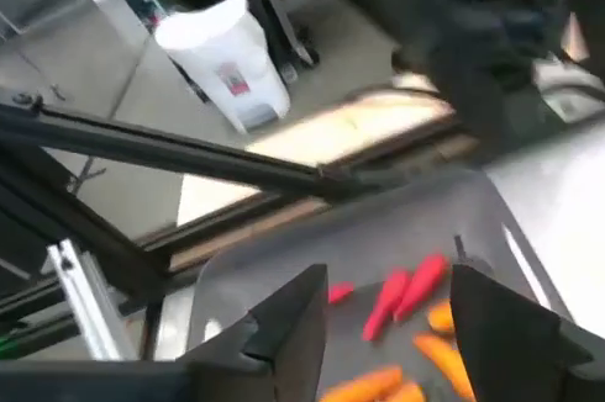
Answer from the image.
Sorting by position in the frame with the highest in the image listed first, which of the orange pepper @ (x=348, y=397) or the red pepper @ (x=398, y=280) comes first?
The red pepper
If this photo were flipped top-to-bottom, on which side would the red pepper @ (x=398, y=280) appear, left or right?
Right
